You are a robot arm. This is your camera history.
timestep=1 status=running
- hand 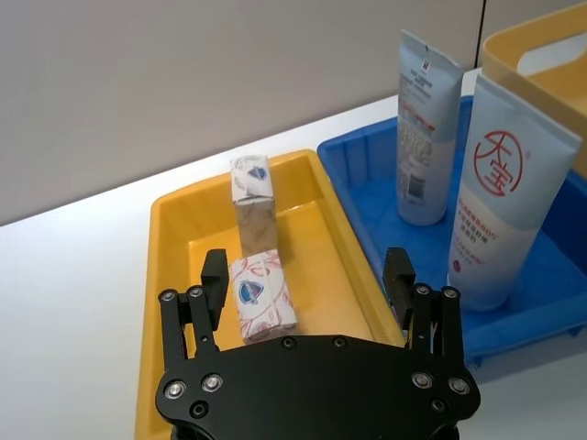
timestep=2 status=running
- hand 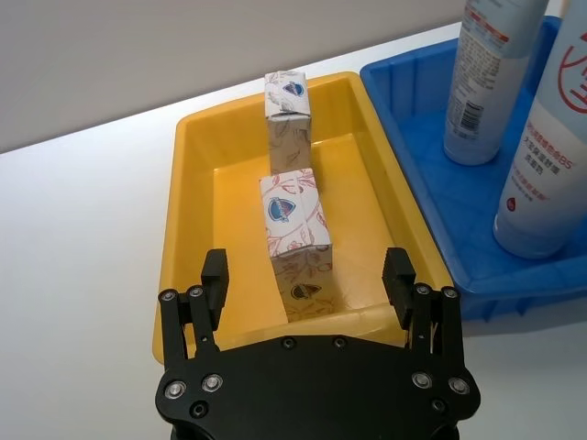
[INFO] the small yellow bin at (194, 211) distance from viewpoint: 313 mm
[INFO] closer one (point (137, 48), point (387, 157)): point (387, 157)
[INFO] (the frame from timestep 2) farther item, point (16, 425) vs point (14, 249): point (14, 249)
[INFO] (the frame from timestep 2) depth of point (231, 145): 372 mm
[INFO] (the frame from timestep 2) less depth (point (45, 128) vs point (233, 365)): point (233, 365)
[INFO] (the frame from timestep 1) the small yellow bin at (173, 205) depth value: 379 mm
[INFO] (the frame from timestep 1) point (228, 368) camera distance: 107 mm
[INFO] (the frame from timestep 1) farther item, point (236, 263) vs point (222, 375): point (236, 263)
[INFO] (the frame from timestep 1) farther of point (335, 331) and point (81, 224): point (81, 224)
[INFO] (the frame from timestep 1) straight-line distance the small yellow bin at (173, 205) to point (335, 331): 208 mm
